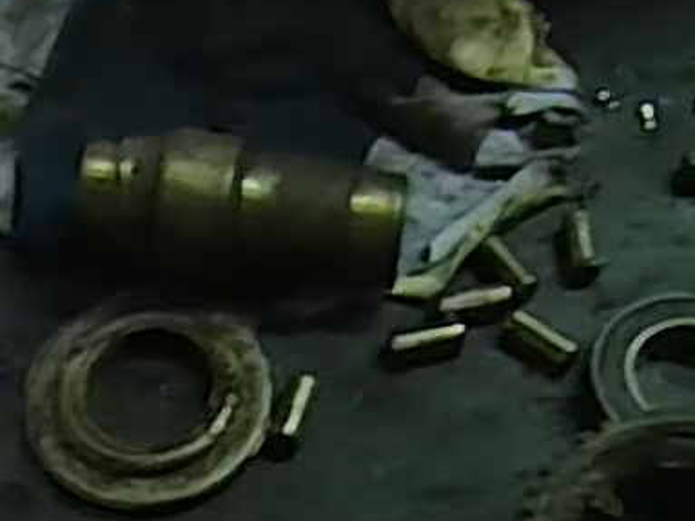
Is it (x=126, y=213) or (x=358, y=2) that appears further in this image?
(x=358, y=2)

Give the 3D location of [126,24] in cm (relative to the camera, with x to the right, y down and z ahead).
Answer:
(-5.4, -5.8, 33.3)

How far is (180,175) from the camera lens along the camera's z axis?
0.915 feet

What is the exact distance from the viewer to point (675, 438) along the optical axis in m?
0.25

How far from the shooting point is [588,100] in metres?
0.33

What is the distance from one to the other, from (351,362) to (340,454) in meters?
0.02

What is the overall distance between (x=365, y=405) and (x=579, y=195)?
73mm

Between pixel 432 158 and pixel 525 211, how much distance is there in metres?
0.02

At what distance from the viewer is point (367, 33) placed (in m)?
0.33

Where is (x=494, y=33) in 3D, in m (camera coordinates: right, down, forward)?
(0.035, -0.053, 0.325)

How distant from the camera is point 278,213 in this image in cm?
28.3

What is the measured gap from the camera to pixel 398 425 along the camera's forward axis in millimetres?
282

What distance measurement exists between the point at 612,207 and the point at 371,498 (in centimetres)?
9.4

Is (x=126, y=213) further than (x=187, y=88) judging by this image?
No

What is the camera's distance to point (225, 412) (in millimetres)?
277

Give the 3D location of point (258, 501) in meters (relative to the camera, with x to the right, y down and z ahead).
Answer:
(-0.018, 0.048, 0.272)

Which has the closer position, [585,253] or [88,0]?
[585,253]

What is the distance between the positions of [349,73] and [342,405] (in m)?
0.09

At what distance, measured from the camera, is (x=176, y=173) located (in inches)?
10.99

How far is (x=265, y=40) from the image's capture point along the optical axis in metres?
0.33

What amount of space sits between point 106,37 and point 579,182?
0.391 ft
